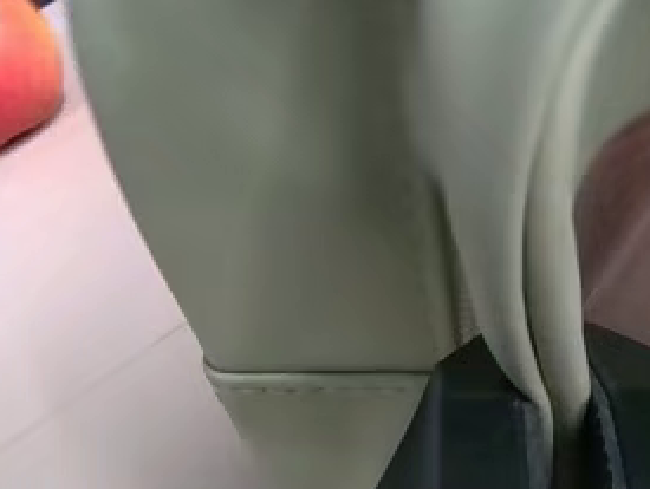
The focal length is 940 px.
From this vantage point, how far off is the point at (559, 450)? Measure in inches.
3.1 inches
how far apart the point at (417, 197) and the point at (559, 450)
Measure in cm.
3.4 centimeters
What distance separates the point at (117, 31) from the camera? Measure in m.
0.106 meters
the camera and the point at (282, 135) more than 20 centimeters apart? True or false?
False
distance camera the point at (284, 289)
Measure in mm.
120 millimeters
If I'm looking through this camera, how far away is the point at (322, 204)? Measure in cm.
10.9 centimeters
